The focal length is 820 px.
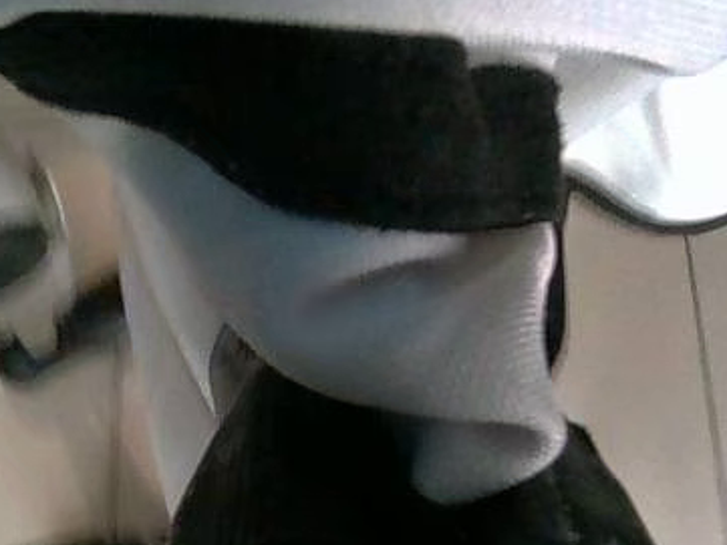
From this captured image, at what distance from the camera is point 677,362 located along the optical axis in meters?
0.766

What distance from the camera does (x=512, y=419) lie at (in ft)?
0.196

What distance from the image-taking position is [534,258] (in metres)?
0.061

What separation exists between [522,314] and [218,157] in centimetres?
2.5

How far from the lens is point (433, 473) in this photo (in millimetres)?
61

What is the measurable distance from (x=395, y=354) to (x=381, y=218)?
0.033ft

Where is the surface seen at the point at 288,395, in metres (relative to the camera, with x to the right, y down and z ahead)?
(-0.006, 0.010, 0.065)

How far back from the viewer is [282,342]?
6.0 cm

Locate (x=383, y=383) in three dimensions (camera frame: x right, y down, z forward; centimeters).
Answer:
(0.1, 0.8, 6.0)

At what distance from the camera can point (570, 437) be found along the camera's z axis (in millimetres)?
66

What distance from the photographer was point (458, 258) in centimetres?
5.9

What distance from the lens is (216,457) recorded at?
0.207ft

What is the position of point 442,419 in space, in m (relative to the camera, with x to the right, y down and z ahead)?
(0.006, 0.011, 0.060)

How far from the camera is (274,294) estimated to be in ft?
0.193
